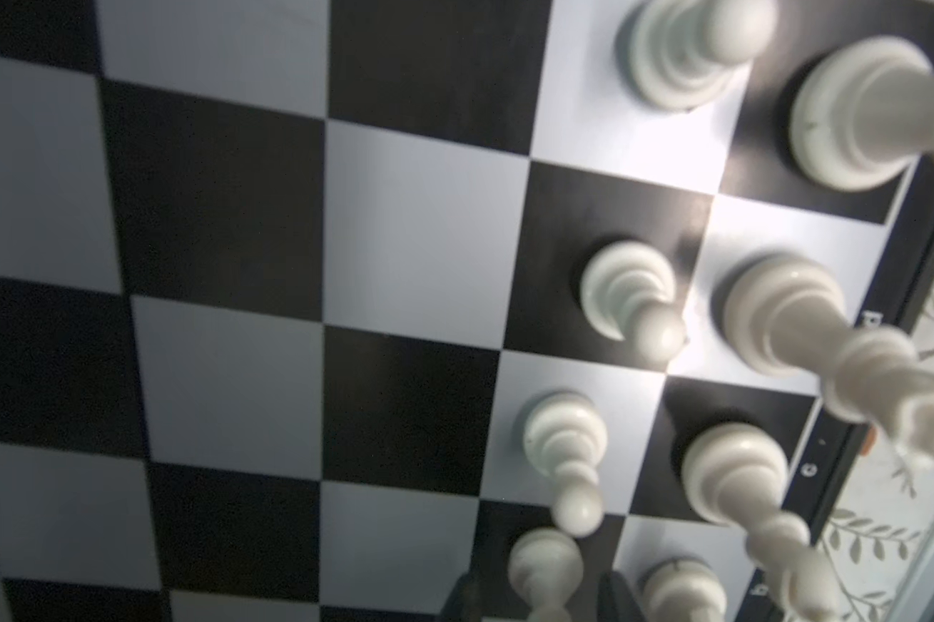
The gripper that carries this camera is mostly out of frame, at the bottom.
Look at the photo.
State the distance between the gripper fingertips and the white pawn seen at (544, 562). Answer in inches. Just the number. 0.3
